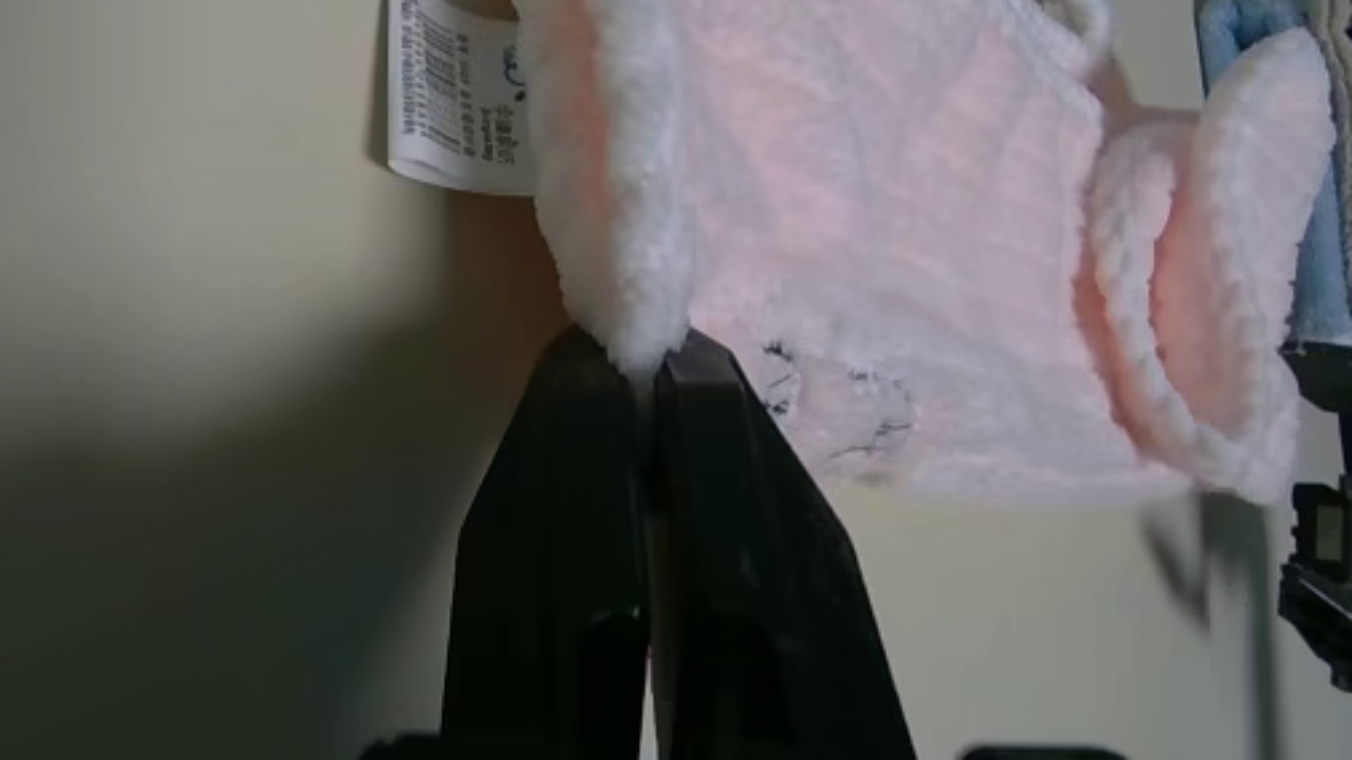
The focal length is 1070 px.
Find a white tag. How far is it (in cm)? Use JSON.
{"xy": [456, 84], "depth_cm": 13.7}
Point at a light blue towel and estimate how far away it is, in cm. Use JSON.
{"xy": [1235, 17], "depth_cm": 49.2}
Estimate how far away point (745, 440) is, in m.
0.09
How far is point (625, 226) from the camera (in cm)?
11.0
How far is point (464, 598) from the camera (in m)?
0.08
